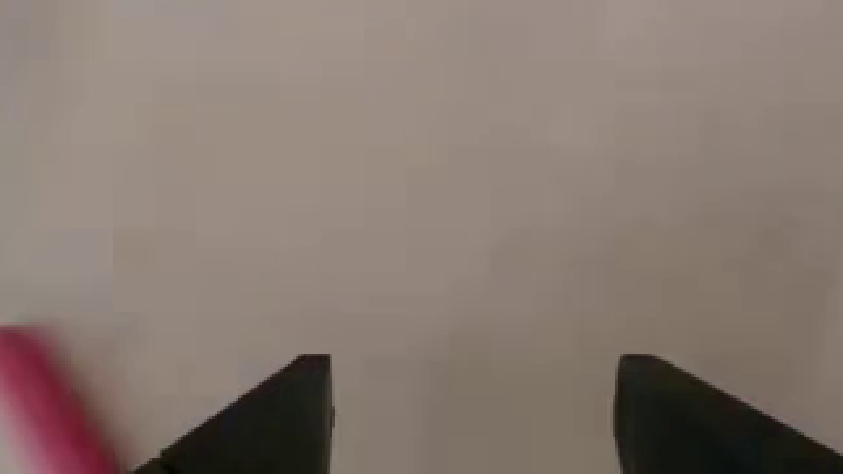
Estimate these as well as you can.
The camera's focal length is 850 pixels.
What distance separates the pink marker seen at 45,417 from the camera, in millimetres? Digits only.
159
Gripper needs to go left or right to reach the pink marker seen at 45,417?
left
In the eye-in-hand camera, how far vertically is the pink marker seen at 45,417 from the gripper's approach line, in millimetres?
down: 29
